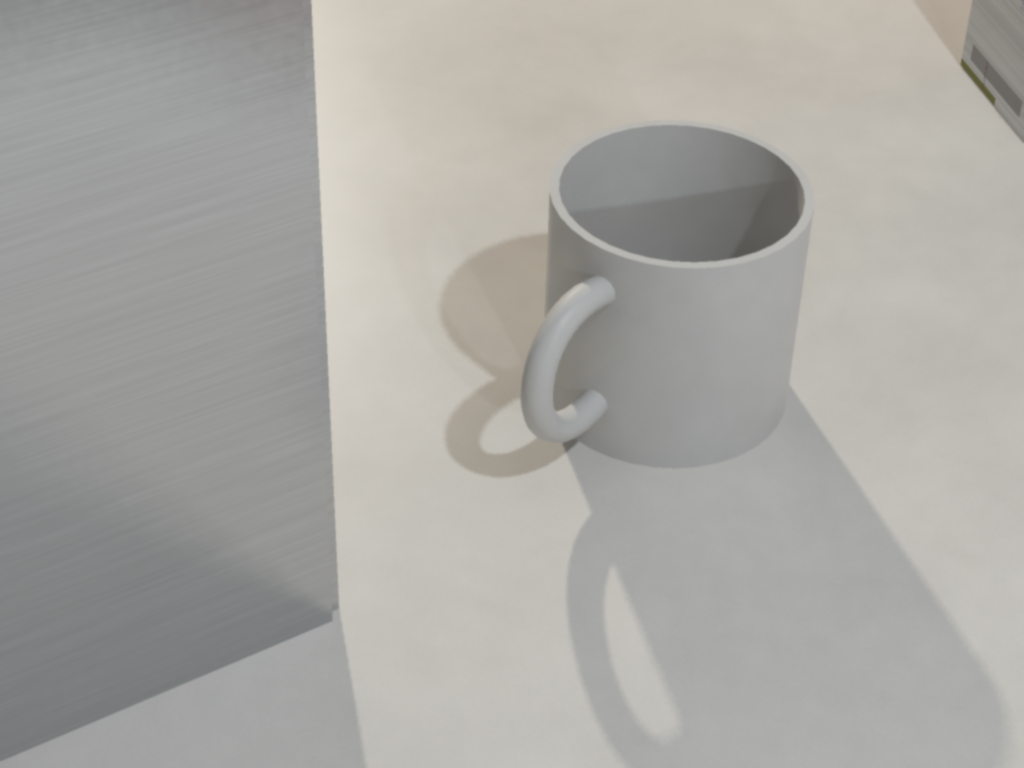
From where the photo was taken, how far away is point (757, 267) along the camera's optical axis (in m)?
0.605

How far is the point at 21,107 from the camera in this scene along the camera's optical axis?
1.437ft

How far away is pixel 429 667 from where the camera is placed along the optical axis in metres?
0.579

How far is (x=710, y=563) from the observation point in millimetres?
615

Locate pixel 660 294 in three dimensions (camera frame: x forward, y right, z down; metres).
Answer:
(0.605, 0.045, -0.027)

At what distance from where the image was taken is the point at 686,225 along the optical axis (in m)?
0.685

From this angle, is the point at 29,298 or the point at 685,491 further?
the point at 685,491

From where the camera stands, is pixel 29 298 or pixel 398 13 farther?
pixel 398 13

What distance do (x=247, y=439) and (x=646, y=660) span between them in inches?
5.42

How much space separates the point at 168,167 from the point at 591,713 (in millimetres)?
202

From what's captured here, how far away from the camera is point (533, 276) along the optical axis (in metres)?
0.728

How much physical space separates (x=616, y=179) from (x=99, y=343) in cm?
23.4

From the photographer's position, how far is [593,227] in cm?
67.5

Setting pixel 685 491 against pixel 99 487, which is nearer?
pixel 99 487

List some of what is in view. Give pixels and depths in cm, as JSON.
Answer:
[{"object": "mug", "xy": [664, 322], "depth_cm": 61.2}]

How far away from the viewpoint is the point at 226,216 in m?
0.486

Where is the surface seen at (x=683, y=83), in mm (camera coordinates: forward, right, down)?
(836, 72, -125)

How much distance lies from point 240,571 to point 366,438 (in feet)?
0.352
